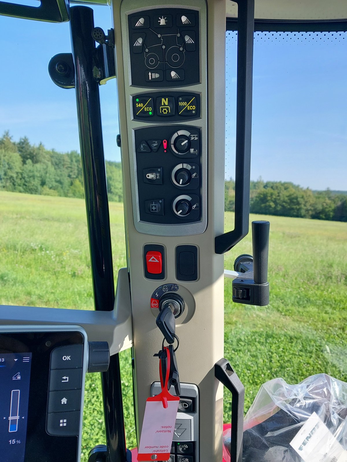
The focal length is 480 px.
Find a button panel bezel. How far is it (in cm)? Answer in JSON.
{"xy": [164, 95], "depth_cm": 71.0}
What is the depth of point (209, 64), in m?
0.70
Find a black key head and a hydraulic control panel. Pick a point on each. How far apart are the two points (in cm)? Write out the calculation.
Black key head: at (166, 324), depth ≈ 68.8 cm
Hydraulic control panel: at (167, 117), depth ≈ 71.7 cm
Offset in the image plane ≈ 30.1 cm
Depth offset = 71.7 - 68.8 = 2.9 cm
Distance = √(offset in the image plane² + depth offset²) = √(30.1² + 2.9²) = 30.2 cm
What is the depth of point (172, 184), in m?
0.74
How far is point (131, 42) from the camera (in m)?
0.71
